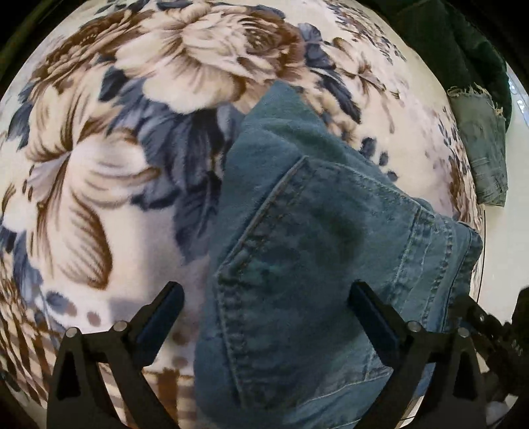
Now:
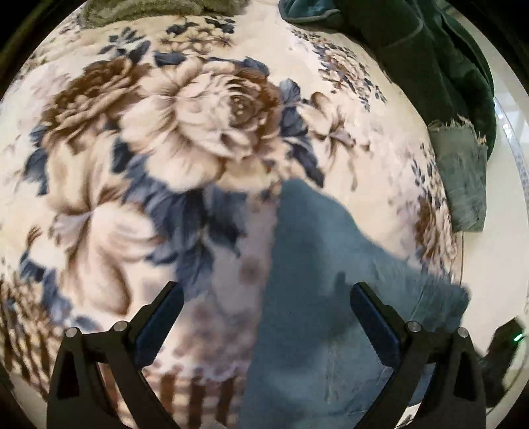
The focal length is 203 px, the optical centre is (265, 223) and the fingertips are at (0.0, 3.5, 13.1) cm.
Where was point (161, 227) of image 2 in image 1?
[156, 157]
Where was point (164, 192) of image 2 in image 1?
[163, 115]
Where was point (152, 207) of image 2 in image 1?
[146, 132]
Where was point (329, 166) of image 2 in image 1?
[364, 103]
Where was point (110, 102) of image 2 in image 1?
[106, 42]
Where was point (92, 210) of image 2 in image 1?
[72, 150]
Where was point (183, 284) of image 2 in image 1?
[185, 235]
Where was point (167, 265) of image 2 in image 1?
[162, 209]
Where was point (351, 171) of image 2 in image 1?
[386, 113]
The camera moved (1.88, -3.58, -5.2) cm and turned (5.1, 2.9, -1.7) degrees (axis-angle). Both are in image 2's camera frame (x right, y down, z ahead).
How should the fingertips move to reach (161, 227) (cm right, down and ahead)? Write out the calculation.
In image 1: (156, 157)
Lens distortion: too large to triangulate
Estimated depth ≈ 15.5 cm
Right of the camera ≈ -8.7 cm
Down from the camera ≈ 0.4 cm
Offset = (right, down, depth) − fingertips = (-8.7, 0.4, 15.5) − (0.0, 3.5, 13.1) = (-8.7, -3.1, 2.4) cm
Between the fingers? no
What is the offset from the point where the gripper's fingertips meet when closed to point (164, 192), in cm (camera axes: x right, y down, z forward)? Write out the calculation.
In image 1: (163, 115)
Lens distortion: too large to triangulate
Estimated depth ≈ 16.0 cm
Right of the camera ≈ -8.8 cm
Down from the camera ≈ -2.7 cm
Offset = (right, down, depth) − fingertips = (-8.8, -2.7, 16.0) − (0.0, 3.5, 13.1) = (-8.8, -6.2, 2.9) cm
Between the fingers? no
